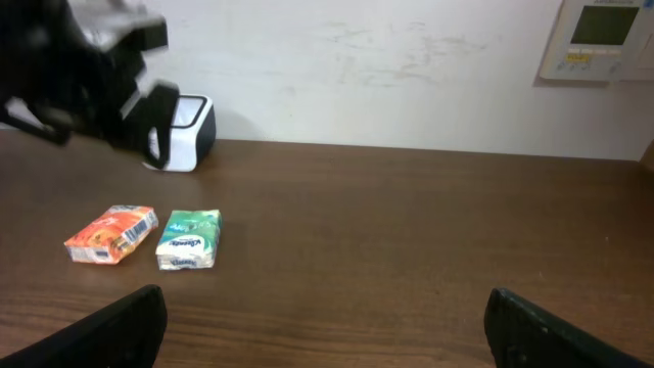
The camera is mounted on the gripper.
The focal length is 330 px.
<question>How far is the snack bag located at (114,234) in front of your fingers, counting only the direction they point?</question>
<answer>21 cm</answer>
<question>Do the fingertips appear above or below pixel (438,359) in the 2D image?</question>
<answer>Above</answer>
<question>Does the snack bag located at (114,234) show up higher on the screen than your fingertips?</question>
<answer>Yes</answer>
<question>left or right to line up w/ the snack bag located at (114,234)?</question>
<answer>Left</answer>
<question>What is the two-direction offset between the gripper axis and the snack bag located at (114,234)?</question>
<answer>Left by 21 cm / down by 12 cm</answer>
